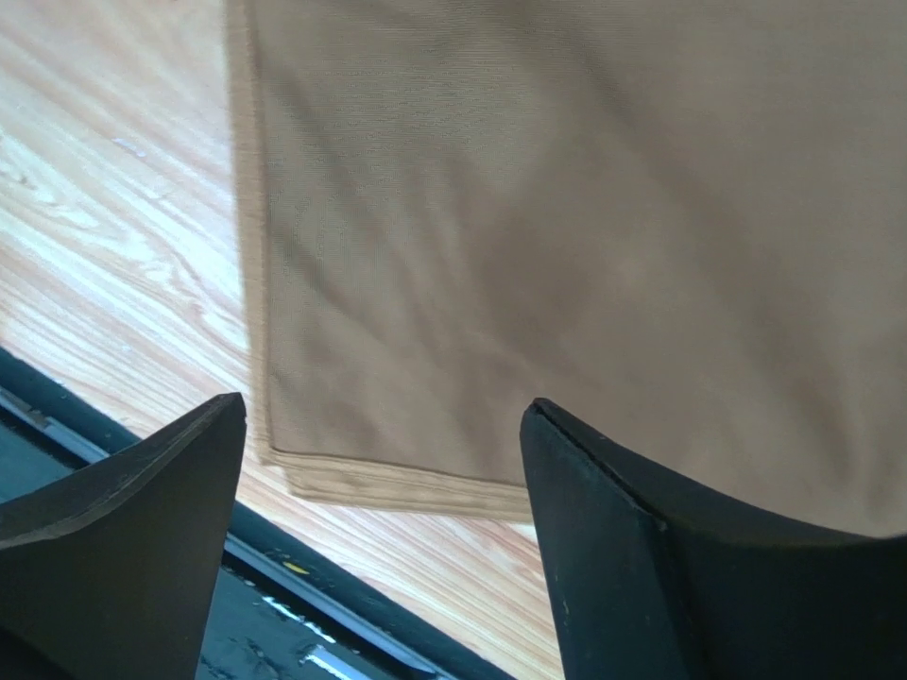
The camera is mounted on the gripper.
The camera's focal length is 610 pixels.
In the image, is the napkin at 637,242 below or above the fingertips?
The napkin at 637,242 appears above the fingertips in the image.
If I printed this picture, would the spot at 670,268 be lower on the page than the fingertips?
No.
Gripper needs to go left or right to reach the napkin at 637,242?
The answer is right.
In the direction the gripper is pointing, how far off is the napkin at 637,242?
I'd say 73 mm.
